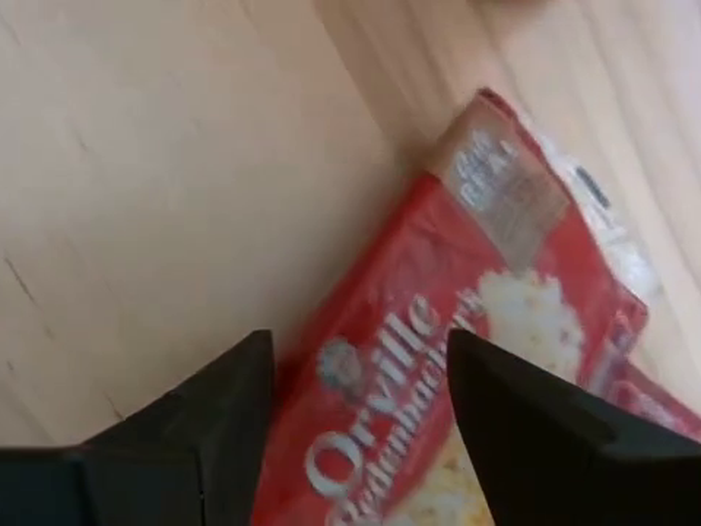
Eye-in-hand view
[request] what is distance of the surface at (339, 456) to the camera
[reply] The depth is 11.3 centimeters.
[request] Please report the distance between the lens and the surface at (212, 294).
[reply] It's about 11.5 centimeters away.
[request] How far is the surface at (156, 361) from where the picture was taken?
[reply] Looks like 11.0 centimeters.
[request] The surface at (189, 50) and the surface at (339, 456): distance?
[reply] Estimated: 10.4 centimeters.
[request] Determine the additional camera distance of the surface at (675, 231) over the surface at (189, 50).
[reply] By about 7.3 centimeters.
